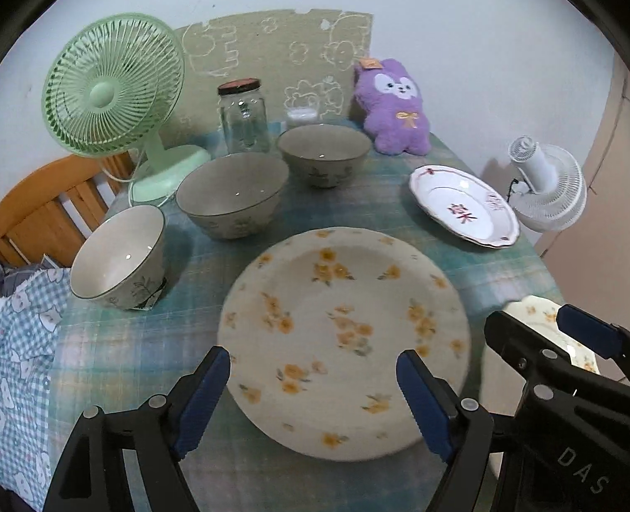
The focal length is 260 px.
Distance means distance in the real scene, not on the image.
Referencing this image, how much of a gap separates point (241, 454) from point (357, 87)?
56.0 cm

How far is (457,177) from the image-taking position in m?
0.351

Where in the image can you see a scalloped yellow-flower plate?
(537, 311)

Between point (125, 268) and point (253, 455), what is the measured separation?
0.232 m

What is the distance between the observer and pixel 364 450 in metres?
0.126

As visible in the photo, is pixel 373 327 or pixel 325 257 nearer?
pixel 373 327

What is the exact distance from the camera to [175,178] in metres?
0.362

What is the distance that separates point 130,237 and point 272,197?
16.9 centimetres

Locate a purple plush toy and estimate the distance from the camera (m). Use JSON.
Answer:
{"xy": [394, 112], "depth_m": 0.390}

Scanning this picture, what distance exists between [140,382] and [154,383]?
0.66 inches

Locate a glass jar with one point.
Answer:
[242,116]

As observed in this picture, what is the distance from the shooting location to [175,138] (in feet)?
1.532

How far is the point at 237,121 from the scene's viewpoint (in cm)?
34.8

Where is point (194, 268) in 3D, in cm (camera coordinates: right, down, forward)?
(-13.4, 1.1, 26.4)

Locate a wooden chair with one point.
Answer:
(39, 208)

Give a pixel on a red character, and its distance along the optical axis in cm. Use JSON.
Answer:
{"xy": [462, 208], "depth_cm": 32.9}

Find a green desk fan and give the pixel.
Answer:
(109,87)

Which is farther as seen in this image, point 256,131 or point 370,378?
point 256,131

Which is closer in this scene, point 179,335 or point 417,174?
point 179,335

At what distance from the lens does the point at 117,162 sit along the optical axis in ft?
1.383

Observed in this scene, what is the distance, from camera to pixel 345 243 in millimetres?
243

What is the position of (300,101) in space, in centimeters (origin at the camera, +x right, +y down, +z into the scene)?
(-3.0, -33.0, 47.3)

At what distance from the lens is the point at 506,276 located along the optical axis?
0.839 ft
